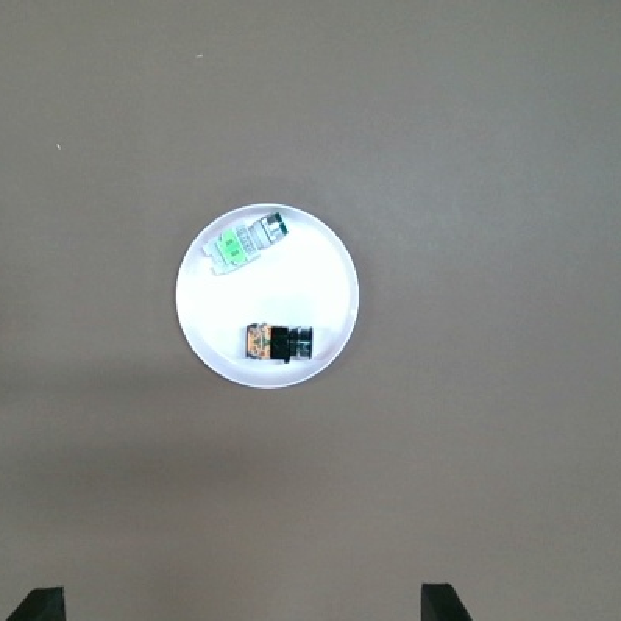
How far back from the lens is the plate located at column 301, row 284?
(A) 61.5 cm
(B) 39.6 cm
(A)
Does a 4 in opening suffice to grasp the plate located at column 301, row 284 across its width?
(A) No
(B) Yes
(A)
